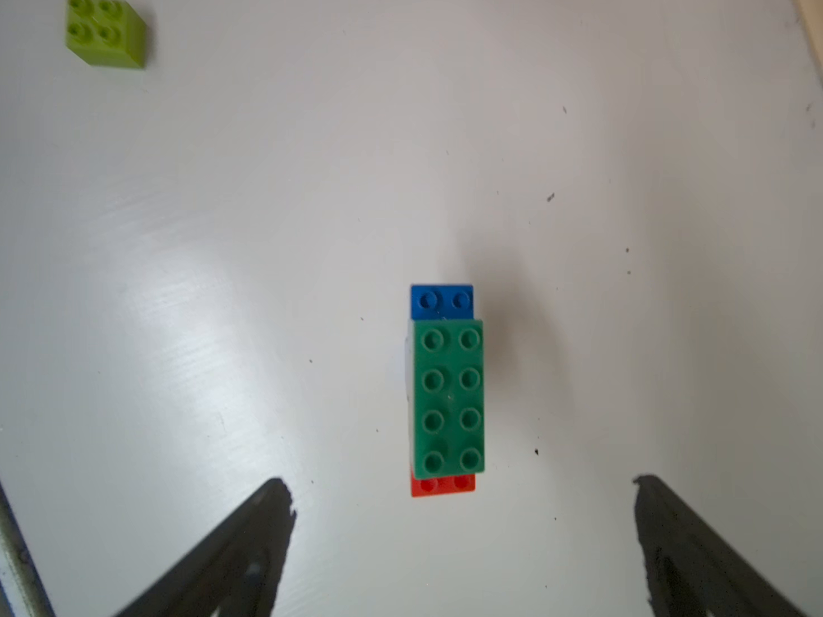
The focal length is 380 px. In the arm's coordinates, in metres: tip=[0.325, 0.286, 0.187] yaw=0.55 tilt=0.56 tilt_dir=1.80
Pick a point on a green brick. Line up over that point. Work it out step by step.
Green brick: at (449, 397)
Where the gripper would land: (426, 439)
Gap right in the picture ≈ 0.009 m
Gap up in the picture ≈ 0.014 m
Picture right, in the arm's axes = (cos(yaw), sin(yaw)) = (cos(0.55), sin(0.55)) = (0.853, 0.523)
Picture up, in the arm's axes = (-sin(yaw), cos(yaw)) = (-0.523, 0.853)
Move = gap right × picture right + gap up × picture up = 0.009 × (0.853, 0.523) + 0.014 × (-0.523, 0.853) = (0.000, 0.017) m
Goal = tip + move = (0.325, 0.286) + (0.000, 0.017) = (0.325, 0.303) m
Length of the move = √(0.000² + 0.017²) = 0.017 m
Lined up before moving (within 0.02 m)? 0.017 < 0.02, so yes
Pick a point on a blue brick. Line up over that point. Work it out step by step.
Blue brick: at (440, 299)
Where the gripper would land: (426, 439)
Gap right in the picture ≈ 0.007 m
Gap up in the picture ≈ 0.052 m
Picture right, in the arm's axes = (cos(yaw), sin(yaw)) = (cos(0.55), sin(0.55)) = (0.853, 0.523)
Picture up, in the arm's axes = (-sin(yaw), cos(yaw)) = (-0.523, 0.853)
Move = gap right × picture right + gap up × picture up = 0.007 × (0.853, 0.523) + 0.052 × (-0.523, 0.853) = (-0.021, 0.048) m
Goal = tip + move = (0.325, 0.286) + (-0.021, 0.048) = (0.304, 0.334) m
Length of the move = √((-0.021)² + 0.048²) = 0.052 m
Lined up before moving (within 0.02 m)? 0.052 ≥ 0.02, so no
